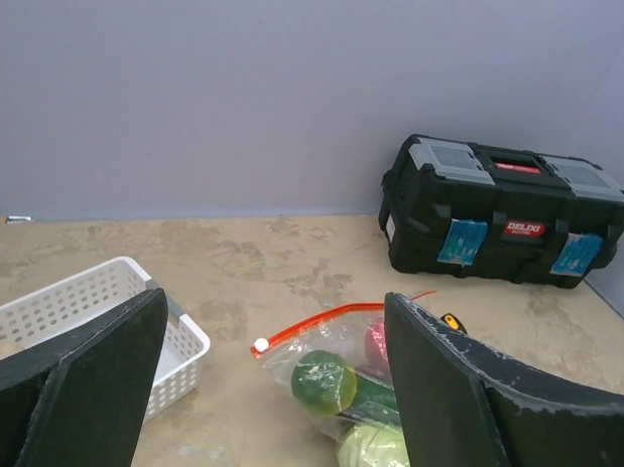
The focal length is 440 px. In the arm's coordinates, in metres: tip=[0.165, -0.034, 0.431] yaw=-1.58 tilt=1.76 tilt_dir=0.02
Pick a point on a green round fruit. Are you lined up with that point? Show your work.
Green round fruit: pixel (324, 381)
Spot straight below the gripper: below the picture
Error right in the picture ≈ 0.087 m
Error up in the picture ≈ 0.175 m
Picture right, in the arm's axes = (cos(yaw), sin(yaw)) = (cos(-1.58), sin(-1.58)) = (-0.009, -1.000)
Picture up, in the arm's axes = (-sin(yaw), cos(yaw)) = (1.000, -0.009)
Move = error right × picture right + error up × picture up = 0.087 × (-0.009, -1.000) + 0.175 × (1.000, -0.009) = (0.174, -0.089) m
Target = tip + move = (0.165, -0.034) + (0.174, -0.089) = (0.339, -0.123) m
Distance to move = √(0.174² + (-0.089)²) = 0.195 m
Lined up (within 0.02 m)? 0.195 ≥ 0.02, so no
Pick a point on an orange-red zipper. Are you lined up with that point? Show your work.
Orange-red zipper: pixel (282, 336)
Spot straight below the gripper: below the picture
Error right in the picture ≈ 0.040 m
Error up in the picture ≈ 0.225 m
Picture right, in the arm's axes = (cos(yaw), sin(yaw)) = (cos(-1.58), sin(-1.58)) = (-0.009, -1.000)
Picture up, in the arm's axes = (-sin(yaw), cos(yaw)) = (1.000, -0.009)
Move = error right × picture right + error up × picture up = 0.040 × (-0.009, -1.000) + 0.225 × (1.000, -0.009) = (0.225, -0.042) m
Target = tip + move = (0.165, -0.034) + (0.225, -0.042) = (0.390, -0.076) m
Distance to move = √(0.225² + (-0.042)²) = 0.229 m
Lined up (within 0.02 m)? 0.229 ≥ 0.02, so no
